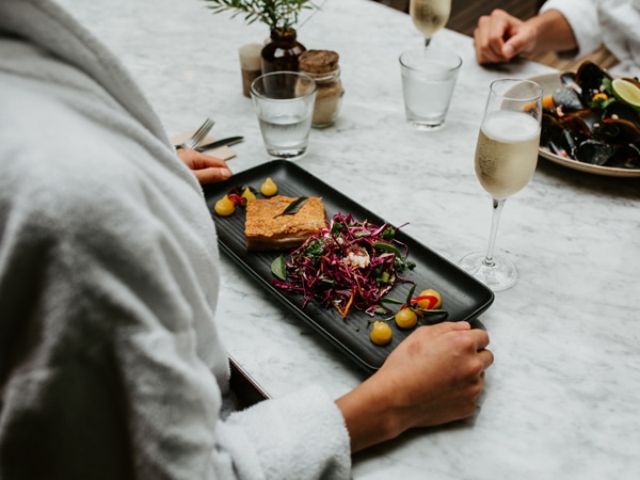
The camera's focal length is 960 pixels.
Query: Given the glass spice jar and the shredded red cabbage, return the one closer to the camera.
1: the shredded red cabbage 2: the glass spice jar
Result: 1
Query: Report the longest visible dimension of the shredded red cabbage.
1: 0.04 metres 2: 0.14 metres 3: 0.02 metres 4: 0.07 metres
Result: 2
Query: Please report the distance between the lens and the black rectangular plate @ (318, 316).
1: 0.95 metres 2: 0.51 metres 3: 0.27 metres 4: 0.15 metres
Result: 1
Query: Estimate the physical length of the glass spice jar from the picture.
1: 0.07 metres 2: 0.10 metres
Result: 2
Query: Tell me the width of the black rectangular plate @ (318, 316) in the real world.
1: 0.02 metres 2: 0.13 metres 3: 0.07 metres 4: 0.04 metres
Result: 2
